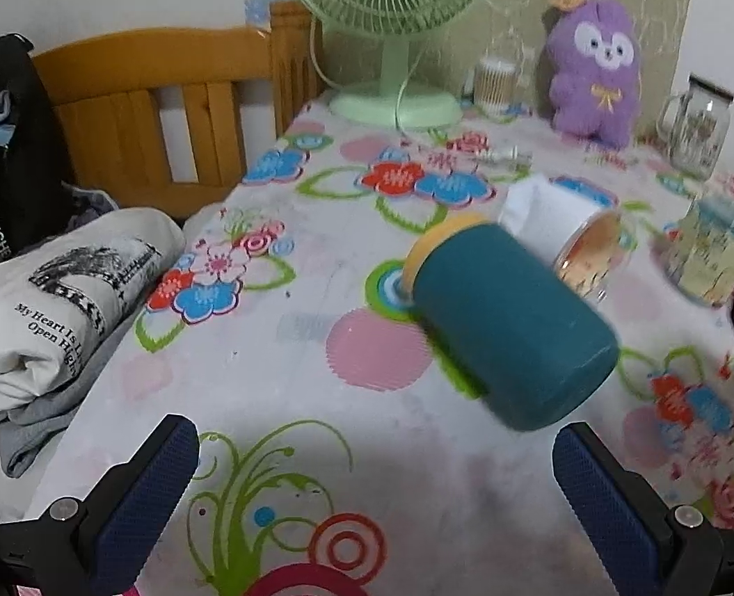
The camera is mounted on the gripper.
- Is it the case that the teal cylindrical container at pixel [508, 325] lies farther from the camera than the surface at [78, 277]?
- no
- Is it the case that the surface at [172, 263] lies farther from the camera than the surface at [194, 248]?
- yes
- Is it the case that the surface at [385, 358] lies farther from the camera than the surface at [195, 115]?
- no
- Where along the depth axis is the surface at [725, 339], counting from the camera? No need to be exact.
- 0.24 m from the camera.
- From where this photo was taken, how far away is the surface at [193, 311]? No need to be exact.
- Its depth is about 0.25 m.
